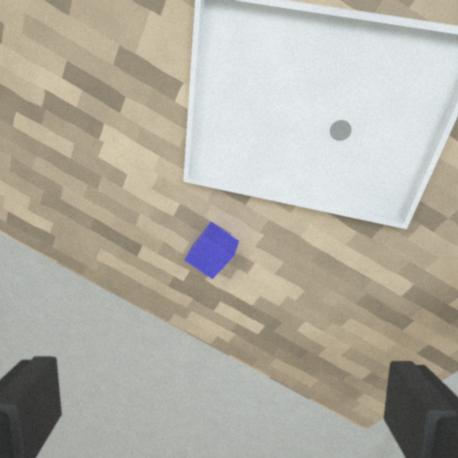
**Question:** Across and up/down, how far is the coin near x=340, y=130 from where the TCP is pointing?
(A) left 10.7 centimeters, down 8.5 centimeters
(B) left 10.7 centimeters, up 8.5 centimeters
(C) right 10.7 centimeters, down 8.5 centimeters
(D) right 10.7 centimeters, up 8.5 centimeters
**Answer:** D

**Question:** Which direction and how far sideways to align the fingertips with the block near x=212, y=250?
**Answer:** left 1.5 centimeters

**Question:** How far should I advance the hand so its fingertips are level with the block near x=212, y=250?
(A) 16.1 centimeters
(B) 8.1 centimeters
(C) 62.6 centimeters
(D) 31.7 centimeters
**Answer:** D

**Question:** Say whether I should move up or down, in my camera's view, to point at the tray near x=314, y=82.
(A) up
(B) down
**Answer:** A

